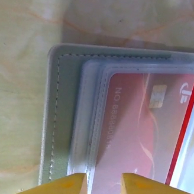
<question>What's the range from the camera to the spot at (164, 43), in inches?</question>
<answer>Roughly 4.2 inches</answer>
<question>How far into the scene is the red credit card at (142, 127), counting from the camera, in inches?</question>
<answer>Roughly 4.2 inches</answer>
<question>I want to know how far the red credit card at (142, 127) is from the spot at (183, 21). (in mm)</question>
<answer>Roughly 53 millimeters</answer>
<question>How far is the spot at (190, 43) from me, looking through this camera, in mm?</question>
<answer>Roughly 115 millimeters</answer>
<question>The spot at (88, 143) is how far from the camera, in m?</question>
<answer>Roughly 0.097 meters</answer>
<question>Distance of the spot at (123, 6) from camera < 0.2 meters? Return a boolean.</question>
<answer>True</answer>
